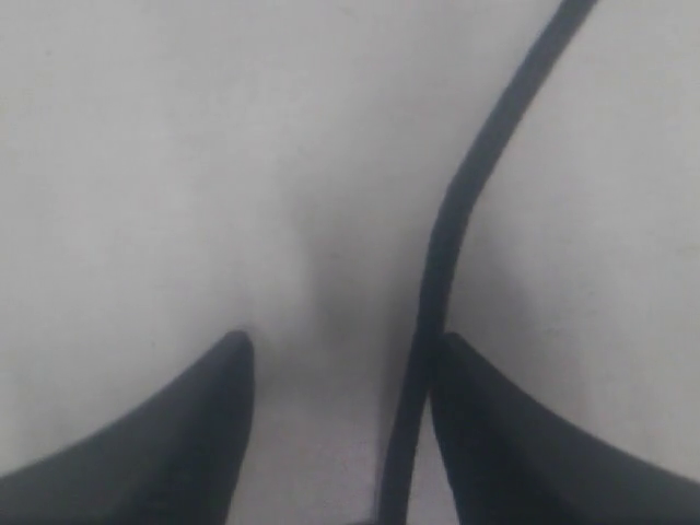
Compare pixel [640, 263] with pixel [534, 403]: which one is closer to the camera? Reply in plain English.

Pixel [534, 403], it seems.

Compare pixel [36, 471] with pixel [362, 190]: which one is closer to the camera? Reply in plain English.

Pixel [36, 471], it seems.

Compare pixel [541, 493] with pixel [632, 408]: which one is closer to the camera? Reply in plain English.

Pixel [541, 493], it seems.

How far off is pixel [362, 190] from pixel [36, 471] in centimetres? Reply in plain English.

Estimated: 8.3cm.

